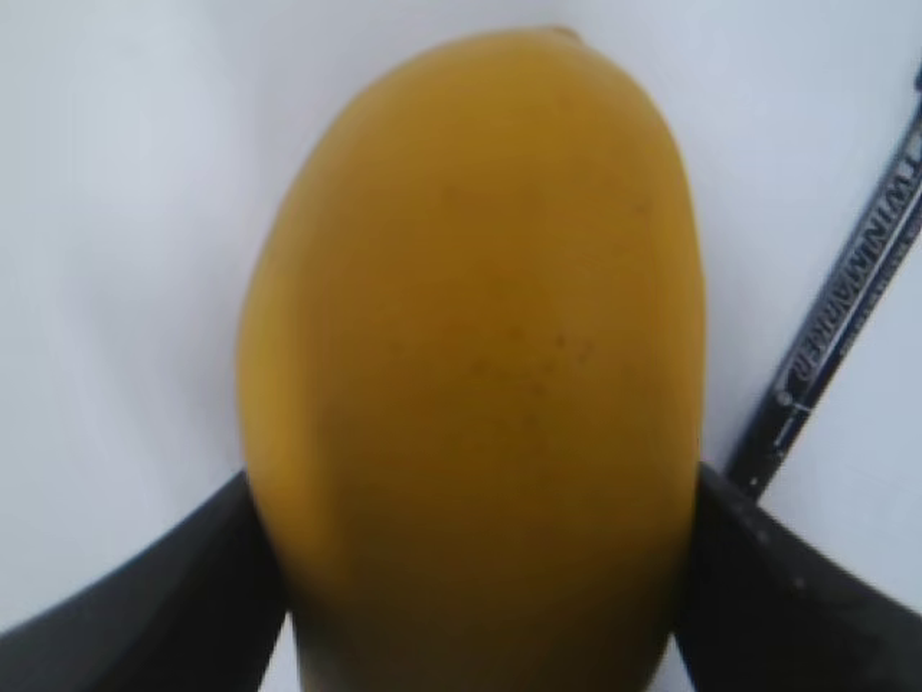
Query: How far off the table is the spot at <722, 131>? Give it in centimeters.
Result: 0.0
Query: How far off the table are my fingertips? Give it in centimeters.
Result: 4.3
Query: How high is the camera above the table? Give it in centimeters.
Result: 14.8
